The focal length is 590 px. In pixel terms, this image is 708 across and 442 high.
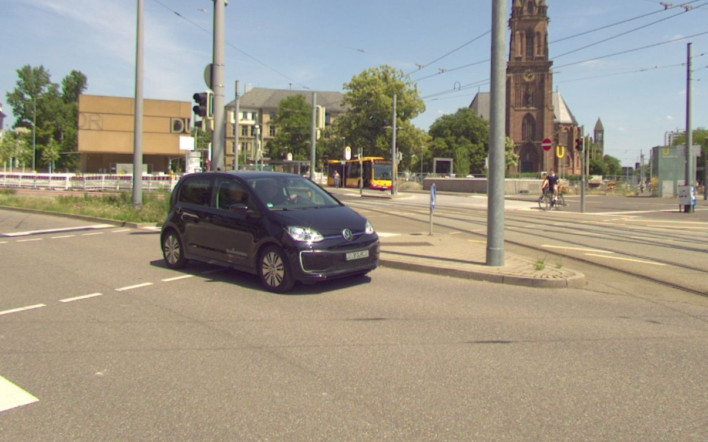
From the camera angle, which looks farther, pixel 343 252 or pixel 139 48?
pixel 139 48

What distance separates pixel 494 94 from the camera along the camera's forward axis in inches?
323

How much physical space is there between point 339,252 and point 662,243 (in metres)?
8.60

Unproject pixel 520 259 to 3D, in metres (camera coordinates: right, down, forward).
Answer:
(2.52, 0.55, 8.87)

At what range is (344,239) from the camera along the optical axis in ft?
26.1

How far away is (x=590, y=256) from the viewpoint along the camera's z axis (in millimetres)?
10328

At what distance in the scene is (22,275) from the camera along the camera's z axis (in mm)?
8530

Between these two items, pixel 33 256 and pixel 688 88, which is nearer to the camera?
pixel 33 256

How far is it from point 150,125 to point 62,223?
124ft

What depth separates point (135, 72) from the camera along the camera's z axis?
18.6 meters

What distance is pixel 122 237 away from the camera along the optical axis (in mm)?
12866

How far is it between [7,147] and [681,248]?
6387 cm

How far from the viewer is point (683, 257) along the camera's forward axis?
10.2 meters

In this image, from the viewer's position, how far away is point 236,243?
7.81 metres

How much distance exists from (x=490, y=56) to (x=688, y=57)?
23.3 m

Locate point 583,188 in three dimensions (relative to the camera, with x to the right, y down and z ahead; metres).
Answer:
(9.63, -1.33, 24.29)

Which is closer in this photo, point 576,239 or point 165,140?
point 576,239

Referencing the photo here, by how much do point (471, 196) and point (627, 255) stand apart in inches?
1565

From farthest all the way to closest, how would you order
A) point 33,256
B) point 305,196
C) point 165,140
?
point 165,140 → point 33,256 → point 305,196

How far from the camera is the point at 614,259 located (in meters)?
9.96

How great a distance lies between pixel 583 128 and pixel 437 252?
17184 mm

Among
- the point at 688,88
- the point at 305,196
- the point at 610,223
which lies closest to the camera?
the point at 305,196

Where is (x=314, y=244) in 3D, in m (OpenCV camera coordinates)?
(-0.51, 0.29, 7.65)
